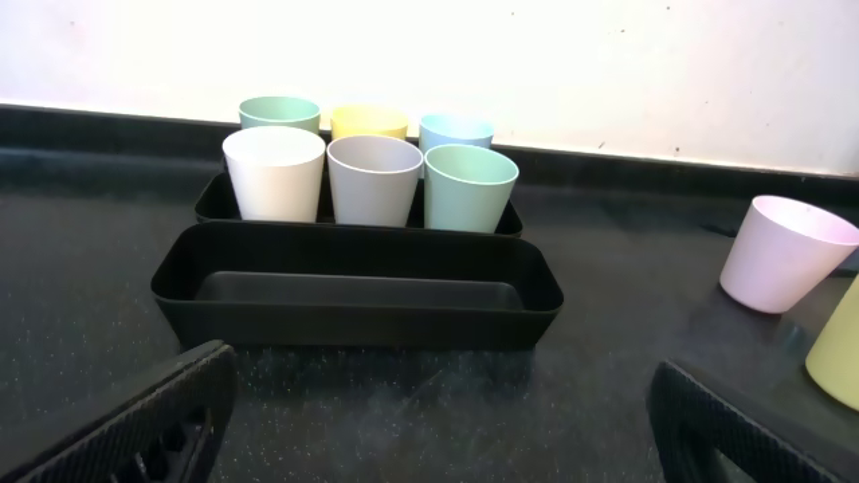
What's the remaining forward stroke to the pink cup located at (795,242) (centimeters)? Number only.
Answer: 24.4
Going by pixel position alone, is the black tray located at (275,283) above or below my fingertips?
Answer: above
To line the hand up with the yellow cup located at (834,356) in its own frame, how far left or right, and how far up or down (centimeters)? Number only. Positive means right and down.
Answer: (27.6, 13.0)
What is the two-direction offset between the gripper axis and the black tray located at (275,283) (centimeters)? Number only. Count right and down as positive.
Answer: (-12.2, 10.0)
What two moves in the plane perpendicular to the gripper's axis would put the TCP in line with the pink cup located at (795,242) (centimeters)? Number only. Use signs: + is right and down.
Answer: (27.3, 7.3)
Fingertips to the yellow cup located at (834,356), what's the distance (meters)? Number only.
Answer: 0.354
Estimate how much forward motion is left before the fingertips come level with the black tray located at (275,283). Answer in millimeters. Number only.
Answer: 201
